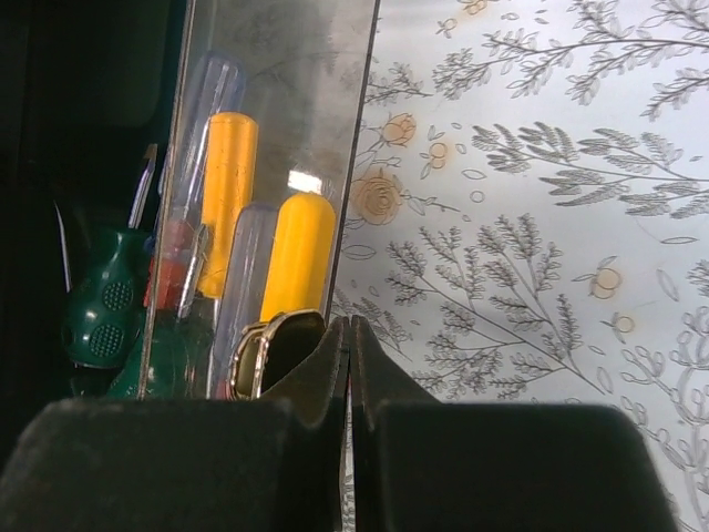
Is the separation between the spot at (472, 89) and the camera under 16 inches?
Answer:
Yep.
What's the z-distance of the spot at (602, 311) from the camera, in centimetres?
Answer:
18.9
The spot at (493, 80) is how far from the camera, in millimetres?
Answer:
211
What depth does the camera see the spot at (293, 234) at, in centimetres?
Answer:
14.4
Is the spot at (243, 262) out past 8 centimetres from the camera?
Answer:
Yep.
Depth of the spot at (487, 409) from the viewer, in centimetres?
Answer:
3.4
